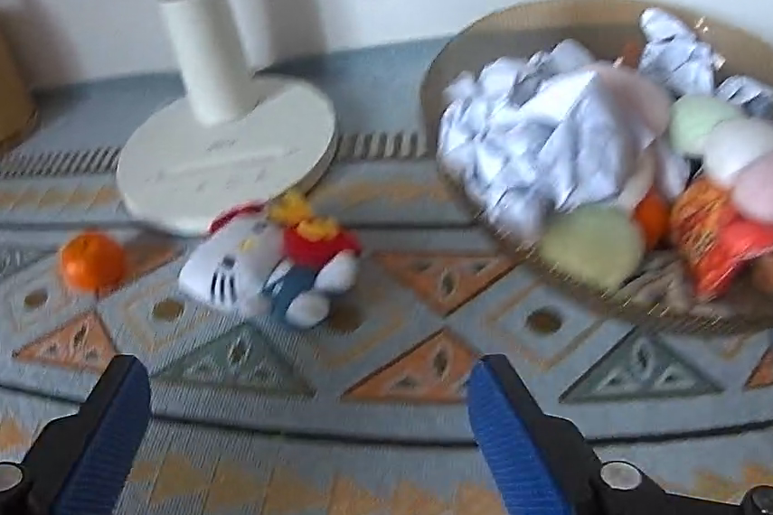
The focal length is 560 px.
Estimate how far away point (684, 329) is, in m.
0.19
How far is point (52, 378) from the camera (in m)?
0.30
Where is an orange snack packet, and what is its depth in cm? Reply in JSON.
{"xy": [713, 239], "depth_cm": 20.3}
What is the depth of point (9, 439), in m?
0.27
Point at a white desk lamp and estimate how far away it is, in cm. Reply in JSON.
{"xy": [208, 85], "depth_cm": 38.6}
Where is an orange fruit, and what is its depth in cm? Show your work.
Pixel: (93, 258)
Opposite edges: (78, 234), (108, 293)
Span in pixels = sqrt((108 - 78)^2 + (293 - 234)^2) = 66 px
True span: about 4.1 cm
Distance from the camera = focal length * true span / span in pixels = 560 * 4.1 / 66 = 34.8 cm
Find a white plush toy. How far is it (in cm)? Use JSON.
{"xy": [271, 260], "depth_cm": 27.8}
